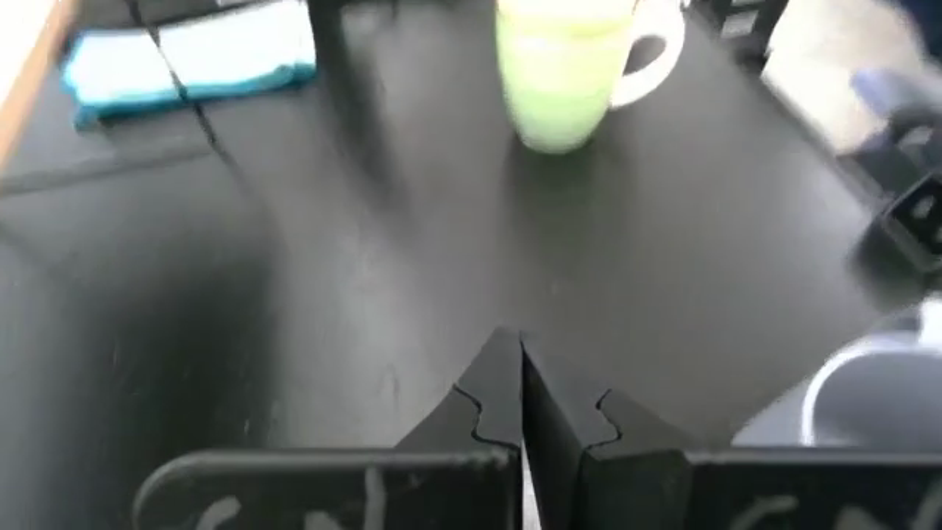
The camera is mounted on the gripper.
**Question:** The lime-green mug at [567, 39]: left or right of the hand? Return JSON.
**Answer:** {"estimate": "right"}

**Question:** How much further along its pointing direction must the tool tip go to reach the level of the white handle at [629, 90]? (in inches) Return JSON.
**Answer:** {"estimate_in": 10.3}

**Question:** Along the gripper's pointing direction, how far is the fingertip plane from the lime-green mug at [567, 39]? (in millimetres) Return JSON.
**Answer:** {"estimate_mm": 204}

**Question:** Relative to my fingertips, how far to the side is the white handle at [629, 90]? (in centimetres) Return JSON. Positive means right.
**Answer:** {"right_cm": 9.8}

